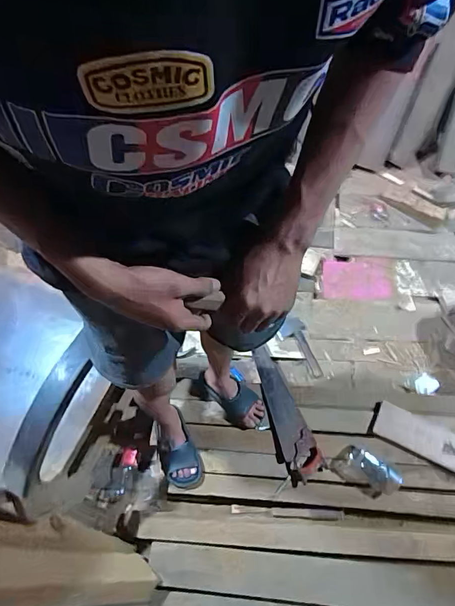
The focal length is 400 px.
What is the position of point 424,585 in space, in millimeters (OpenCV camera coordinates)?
(565, 812, 1013)

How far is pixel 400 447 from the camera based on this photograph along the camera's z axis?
1.179 metres

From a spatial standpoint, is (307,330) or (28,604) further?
(307,330)

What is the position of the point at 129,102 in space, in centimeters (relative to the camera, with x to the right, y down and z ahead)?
(-4.9, -10.1, 22.5)

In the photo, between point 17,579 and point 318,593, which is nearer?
point 17,579

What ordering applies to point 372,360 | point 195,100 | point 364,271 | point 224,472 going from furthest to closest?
point 364,271 > point 372,360 > point 224,472 > point 195,100

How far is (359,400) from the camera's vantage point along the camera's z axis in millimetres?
1383

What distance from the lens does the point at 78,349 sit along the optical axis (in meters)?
0.870

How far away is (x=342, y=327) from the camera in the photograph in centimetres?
157.6

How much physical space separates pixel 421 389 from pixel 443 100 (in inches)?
55.82

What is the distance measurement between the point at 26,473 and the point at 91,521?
533 mm

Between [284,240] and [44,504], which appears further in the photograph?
[44,504]

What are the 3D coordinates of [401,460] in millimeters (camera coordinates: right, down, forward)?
(545, 493, 1156)

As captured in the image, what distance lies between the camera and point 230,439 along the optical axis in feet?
4.091

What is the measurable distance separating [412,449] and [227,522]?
2.086 ft

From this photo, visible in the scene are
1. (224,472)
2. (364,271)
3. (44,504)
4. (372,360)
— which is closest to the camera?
(44,504)

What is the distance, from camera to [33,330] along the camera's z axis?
113.2cm

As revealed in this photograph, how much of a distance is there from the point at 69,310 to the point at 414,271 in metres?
1.369

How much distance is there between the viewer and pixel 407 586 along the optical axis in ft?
3.355

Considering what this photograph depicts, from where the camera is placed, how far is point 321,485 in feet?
3.788

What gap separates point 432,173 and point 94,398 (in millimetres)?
1807

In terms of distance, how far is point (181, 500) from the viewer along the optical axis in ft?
3.990

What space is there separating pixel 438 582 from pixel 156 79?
1.373 m
